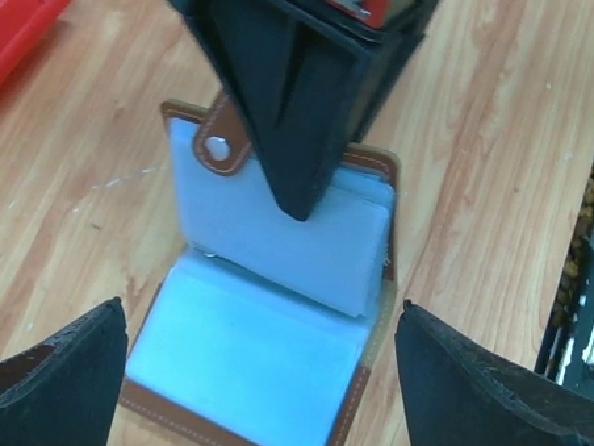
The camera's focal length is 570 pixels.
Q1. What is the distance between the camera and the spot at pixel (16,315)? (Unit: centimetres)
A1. 30.3 cm

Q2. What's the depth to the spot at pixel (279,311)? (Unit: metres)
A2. 0.234 m

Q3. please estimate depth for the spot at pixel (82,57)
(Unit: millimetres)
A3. 354 mm

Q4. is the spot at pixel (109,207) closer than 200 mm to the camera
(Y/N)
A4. N

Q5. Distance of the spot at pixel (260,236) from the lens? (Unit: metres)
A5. 0.224 m

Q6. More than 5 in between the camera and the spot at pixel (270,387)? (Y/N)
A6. Y

